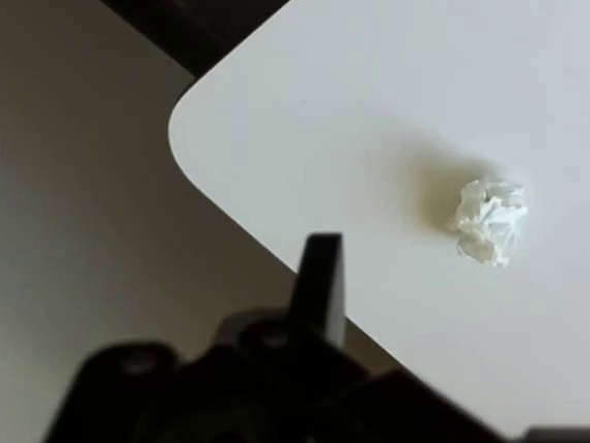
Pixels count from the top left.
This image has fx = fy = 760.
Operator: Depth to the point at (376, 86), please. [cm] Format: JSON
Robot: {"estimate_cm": 36.9}
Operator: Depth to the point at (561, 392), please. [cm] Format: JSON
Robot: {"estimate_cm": 45.7}
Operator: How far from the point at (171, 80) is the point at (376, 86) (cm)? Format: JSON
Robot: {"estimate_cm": 54.1}
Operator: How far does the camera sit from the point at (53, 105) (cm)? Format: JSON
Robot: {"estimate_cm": 70.3}
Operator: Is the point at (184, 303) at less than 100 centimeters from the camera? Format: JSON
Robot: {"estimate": true}
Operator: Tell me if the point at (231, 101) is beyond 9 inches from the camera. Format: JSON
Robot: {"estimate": true}
